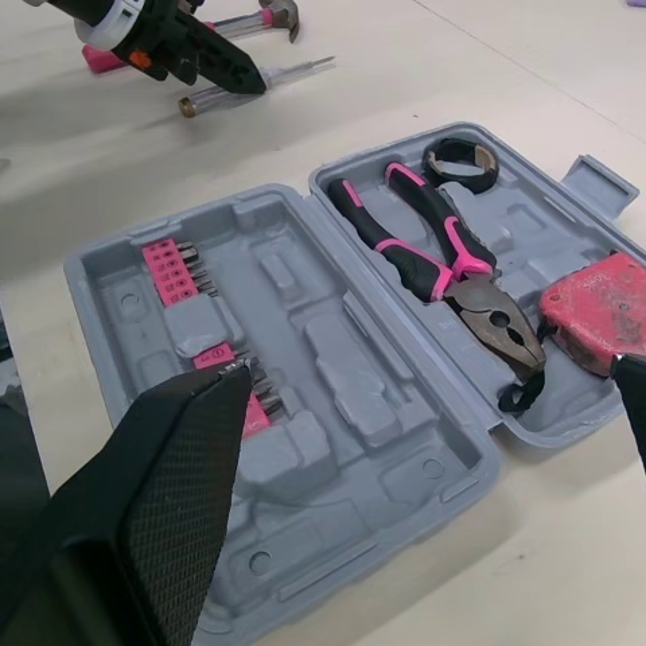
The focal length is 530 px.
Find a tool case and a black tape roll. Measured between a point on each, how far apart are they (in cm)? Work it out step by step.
Tool case: at (377, 450), depth ≈ 20.1 cm
Black tape roll: at (455, 151), depth ≈ 32.4 cm
Difference across the image ≈ 16.2 cm
Depth difference = 32.4 - 20.1 = 12.3 cm
Distance = √(difference across the image² + depth difference²) = √(16.2² + 12.3²) = 20.3 cm
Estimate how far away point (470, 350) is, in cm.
22.6
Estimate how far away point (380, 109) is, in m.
0.38
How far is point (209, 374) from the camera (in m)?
0.09
